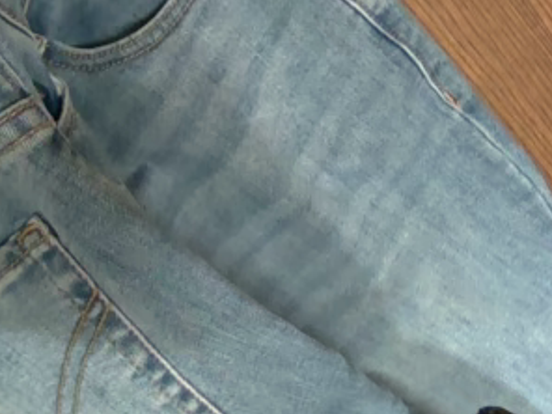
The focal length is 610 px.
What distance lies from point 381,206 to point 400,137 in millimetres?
37

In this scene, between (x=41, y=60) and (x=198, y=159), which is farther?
(x=198, y=159)

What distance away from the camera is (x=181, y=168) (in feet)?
0.932

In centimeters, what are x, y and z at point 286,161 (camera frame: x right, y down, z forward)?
(0.4, -2.2, 30.4)

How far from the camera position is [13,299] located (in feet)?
0.641

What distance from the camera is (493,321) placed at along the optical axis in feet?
1.200

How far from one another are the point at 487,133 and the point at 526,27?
58 millimetres

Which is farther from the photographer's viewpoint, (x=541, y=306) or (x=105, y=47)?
(x=541, y=306)

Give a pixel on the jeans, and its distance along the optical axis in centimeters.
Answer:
(215, 157), 29.0 centimeters

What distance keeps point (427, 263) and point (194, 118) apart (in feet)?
0.498

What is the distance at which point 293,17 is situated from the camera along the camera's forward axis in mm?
293

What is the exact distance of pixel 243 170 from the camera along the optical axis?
0.972 ft

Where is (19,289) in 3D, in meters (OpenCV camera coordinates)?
(-0.087, 0.028, 0.194)

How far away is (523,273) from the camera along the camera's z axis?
36.7 centimetres

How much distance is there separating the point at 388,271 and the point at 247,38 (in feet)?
0.471

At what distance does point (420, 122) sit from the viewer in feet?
1.074

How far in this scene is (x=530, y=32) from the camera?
0.344 m
